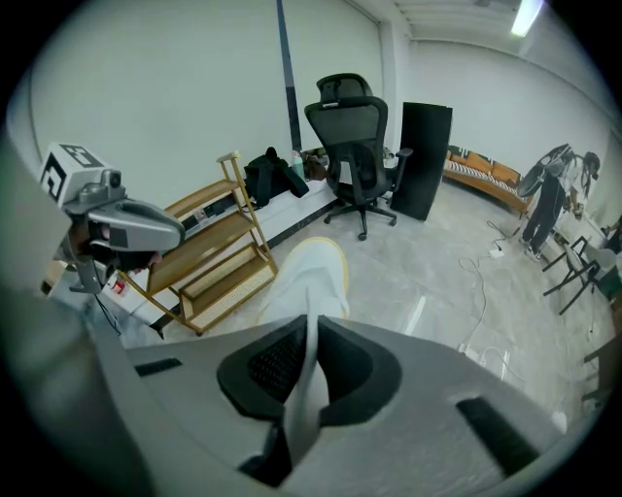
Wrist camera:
Prompt: The black office chair at (x=354, y=155) is how far from the camera? Reply in plain English.
Response: Looking through the camera, the black office chair at (x=354, y=155) is about 82.9 cm away.

Prompt: Relative to the surface at (x=427, y=314), how far back does the black cabinet at (x=425, y=161) sit? Reply in plain English.
Response: Compared with the surface at (x=427, y=314), the black cabinet at (x=425, y=161) is farther from the lens by 26.8 cm.

Prompt: What's the front-to-back distance from the surface at (x=420, y=312) to the surface at (x=354, y=242), relative to the camera? Reply in plain English.
Response: The difference in camera distance, the surface at (x=354, y=242) minus the surface at (x=420, y=312), is 49.8 cm.

Prompt: is the camera less than 70 cm away from the surface at (x=338, y=158)
Answer yes or no.
Response: No.

Prompt: Could you work out the distance between the surface at (x=392, y=160) and the black office chair at (x=354, y=155)? Reply in plain English.
Response: The 3D distance between the surface at (x=392, y=160) and the black office chair at (x=354, y=155) comes to 188.8 cm.

Prompt: Which is farther away in this picture, the surface at (x=184, y=166) or the surface at (x=392, y=160)? Reply in plain English.
Response: Between the surface at (x=184, y=166) and the surface at (x=392, y=160), the more distant from the lens is the surface at (x=392, y=160).

